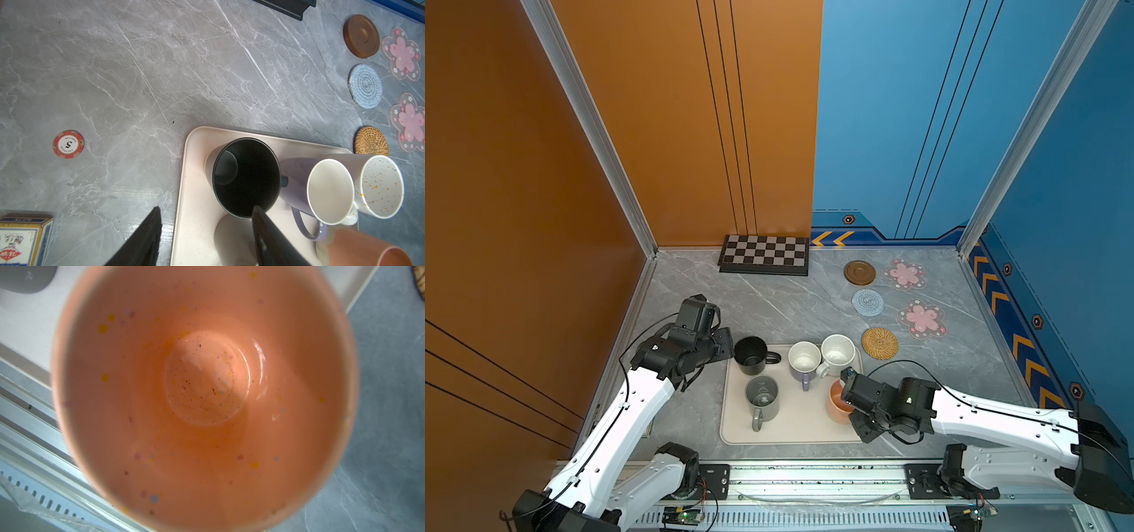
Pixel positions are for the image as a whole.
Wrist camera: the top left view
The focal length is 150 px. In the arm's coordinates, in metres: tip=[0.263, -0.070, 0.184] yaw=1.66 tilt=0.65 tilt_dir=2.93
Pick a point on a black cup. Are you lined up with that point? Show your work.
Black cup: pixel (246, 177)
Going straight down, the gripper lands at: (183, 177)
Offset right in the image ≈ 0.099 m
Offset up in the image ≈ 0.001 m
Image right, in the arm's axes = (cos(yaw), sin(yaw)) = (cos(1.66), sin(1.66)) = (-0.089, 0.996)
Image up, in the arm's axes = (-sin(yaw), cos(yaw)) = (-0.996, -0.089)
Move = offset right × image right + offset up × image up = 0.099 × (-0.089, 0.996) + 0.001 × (-0.996, -0.089) = (-0.010, 0.099) m
New position = tip + move = (0.263, -0.070) + (-0.010, 0.099) = (0.253, 0.029) m
Length of the move = √((-0.010)² + 0.099²) = 0.100 m
Lined up (within 0.02 m)? 0.100 ≥ 0.02, so no
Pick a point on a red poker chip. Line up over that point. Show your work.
Red poker chip: pixel (68, 144)
Going straight down, the gripper lands at: (183, 177)
Offset right in the image ≈ -0.177 m
Offset up in the image ≈ 0.051 m
Image right, in the arm's axes = (cos(yaw), sin(yaw)) = (cos(1.66), sin(1.66)) = (-0.089, 0.996)
Image up, in the arm's axes = (-sin(yaw), cos(yaw)) = (-0.996, -0.089)
Move = offset right × image right + offset up × image up = -0.177 × (-0.089, 0.996) + 0.051 × (-0.996, -0.089) = (-0.035, -0.181) m
New position = tip + move = (0.263, -0.070) + (-0.035, -0.181) = (0.228, -0.251) m
Length of the move = √((-0.035)² + (-0.181)²) = 0.184 m
Lined up already (within 0.02 m)? 0.184 ≥ 0.02, so no
